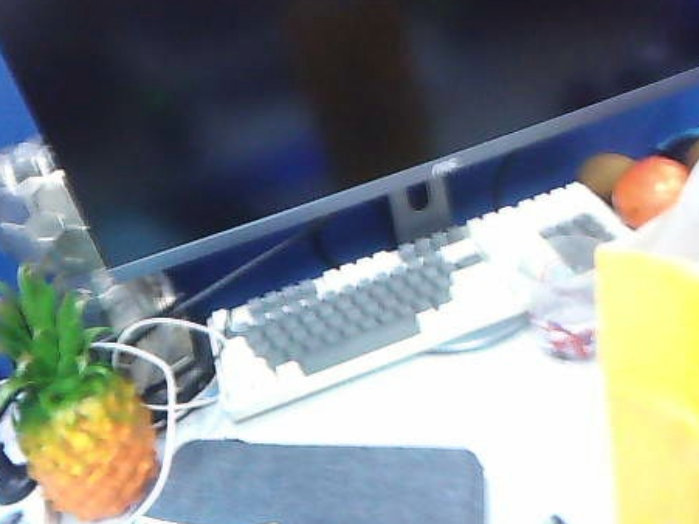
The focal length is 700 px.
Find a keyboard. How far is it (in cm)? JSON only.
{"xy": [385, 309], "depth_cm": 69.6}
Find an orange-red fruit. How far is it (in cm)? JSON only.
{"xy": [650, 186], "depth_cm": 68.5}
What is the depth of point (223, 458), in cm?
59.7
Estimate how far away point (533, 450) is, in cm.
56.2
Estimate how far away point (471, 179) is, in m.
0.787
